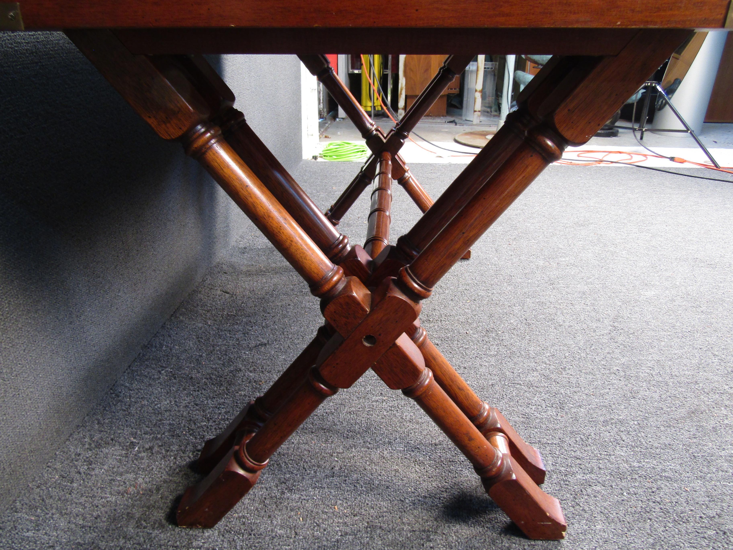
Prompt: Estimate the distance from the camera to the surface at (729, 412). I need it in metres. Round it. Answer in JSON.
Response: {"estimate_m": 2.0}

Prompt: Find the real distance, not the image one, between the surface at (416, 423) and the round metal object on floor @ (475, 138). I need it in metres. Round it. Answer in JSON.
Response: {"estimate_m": 3.1}

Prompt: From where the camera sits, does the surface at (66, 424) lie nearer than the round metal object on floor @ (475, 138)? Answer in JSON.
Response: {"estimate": true}

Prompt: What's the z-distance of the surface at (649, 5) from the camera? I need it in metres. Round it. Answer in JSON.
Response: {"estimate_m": 1.4}

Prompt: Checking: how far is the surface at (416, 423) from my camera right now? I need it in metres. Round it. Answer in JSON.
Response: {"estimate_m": 1.9}

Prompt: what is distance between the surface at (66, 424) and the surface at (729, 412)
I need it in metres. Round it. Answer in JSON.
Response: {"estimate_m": 1.9}

